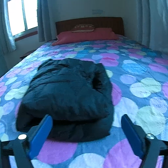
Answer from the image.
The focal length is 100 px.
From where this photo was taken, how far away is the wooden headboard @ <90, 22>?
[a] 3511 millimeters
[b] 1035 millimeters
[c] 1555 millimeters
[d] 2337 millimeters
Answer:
[c]
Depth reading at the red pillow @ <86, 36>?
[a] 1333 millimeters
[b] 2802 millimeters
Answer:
[a]
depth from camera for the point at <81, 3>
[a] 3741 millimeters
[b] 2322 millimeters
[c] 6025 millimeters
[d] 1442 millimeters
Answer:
[d]
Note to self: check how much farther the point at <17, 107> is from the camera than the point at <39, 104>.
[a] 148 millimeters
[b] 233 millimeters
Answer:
[a]
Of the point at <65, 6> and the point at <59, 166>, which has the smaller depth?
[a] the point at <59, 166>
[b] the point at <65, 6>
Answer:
[a]
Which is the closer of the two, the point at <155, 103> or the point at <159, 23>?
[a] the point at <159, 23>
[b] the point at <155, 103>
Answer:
[b]
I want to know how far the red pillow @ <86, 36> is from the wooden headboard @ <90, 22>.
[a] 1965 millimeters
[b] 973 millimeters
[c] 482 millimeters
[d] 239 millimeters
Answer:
[c]
